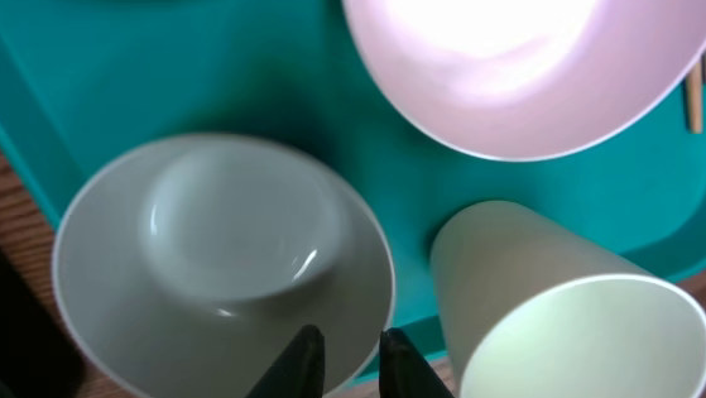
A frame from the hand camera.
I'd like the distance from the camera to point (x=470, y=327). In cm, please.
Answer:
12.6 centimeters
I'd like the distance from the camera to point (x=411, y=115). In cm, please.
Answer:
13.9 centimeters
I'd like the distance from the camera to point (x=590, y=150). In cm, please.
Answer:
18.7 centimeters
